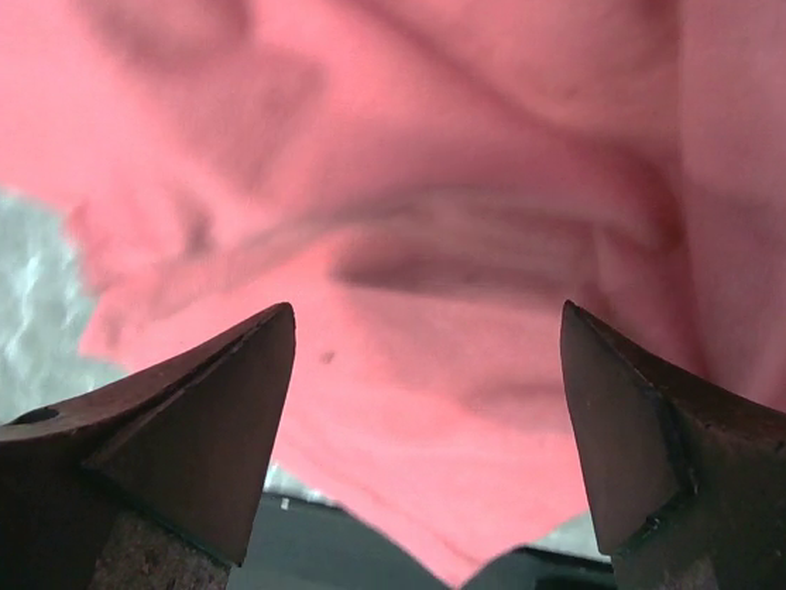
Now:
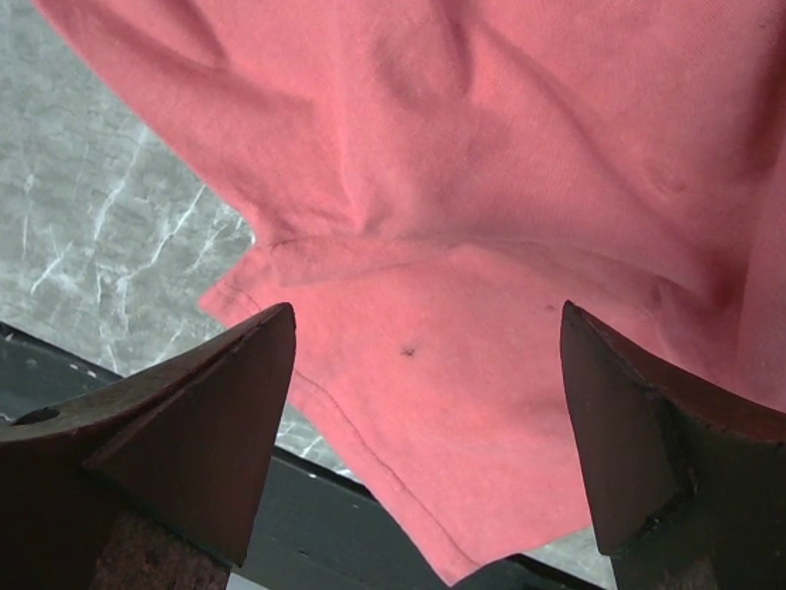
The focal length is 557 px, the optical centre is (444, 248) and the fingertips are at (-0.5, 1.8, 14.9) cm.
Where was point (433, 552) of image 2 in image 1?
[431, 557]
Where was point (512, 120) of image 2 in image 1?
[319, 51]
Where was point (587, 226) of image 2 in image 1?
[472, 168]
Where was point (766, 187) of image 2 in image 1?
[680, 66]
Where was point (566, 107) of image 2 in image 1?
[389, 13]
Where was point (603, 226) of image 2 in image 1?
[493, 164]
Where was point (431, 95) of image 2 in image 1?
[190, 45]
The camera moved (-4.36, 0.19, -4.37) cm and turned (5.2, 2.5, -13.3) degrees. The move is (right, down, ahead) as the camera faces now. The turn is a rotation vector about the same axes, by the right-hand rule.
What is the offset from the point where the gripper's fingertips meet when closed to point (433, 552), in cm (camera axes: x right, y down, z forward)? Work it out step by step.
Match in image 1: (431, 557)
Lens distortion: small
Corrected for the turn = (431, 557) rotated by (-5.2, -2.5, 13.3) degrees = (324, 613)
Disparity in x = 324 − 433 = -109 px
Pixels from centre = 324 − 444 = -120 px
Depth = (focal length × move right − pixels from centre × move ahead) ÷ disparity = (557 × (-4.36) − (-120) × (-4.37)) ÷ (-109) = (-2428.52 − 524.4) ÷ (-109) = -2952.92 ÷ (-109) = 27.1 cm
Right of the camera = (x − centre x) × depth ÷ focal length = (433 − 444) × 27.1 ÷ 557 = -0.5 cm
Down from the camera = (y − centre y) × depth ÷ focal length = (552 − 248) × 27.1 ÷ 557 = 14.8 cm
Offset = (right, down, depth) − fingertips = (-0.5, 14.8, 27.1) − (-0.5, 1.8, 14.9) = (0.0, 13.0, 12.2) cm
If I closed now, would that point be between the fingertips? no
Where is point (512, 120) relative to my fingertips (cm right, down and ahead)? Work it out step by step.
Match in image 1: (319, 51)
Lens distortion: small
Corrected for the turn = (319, 51) rotated by (-5.2, -2.5, 13.3) degrees = (340, 79)
Disparity in x = 340 − 512 = -172 px
Pixels from centre = 340 − 444 = -104 px
Depth = (focal length × move right − pixels from centre × move ahead) ÷ disparity = (557 × (-4.36) − (-104) × (-4.37)) ÷ (-172) = (-2428.52 − 454.48) ÷ (-172) = -2883 ÷ (-172) = 16.8 cm
Right of the camera = (x − centre x) × depth ÷ focal length = (512 − 444) × 16.8 ÷ 557 = 2.1 cm
Down from the camera = (y − centre y) × depth ÷ focal length = (120 − 248) × 16.8 ÷ 557 = -3.9 cm
Offset = (right, down, depth) − fingertips = (2.1, -3.9, 16.8) − (-0.5, 1.8, 14.9) = (2.6, -5.7, 1.9) cm
If I closed now, would that point be between the fingertips? no
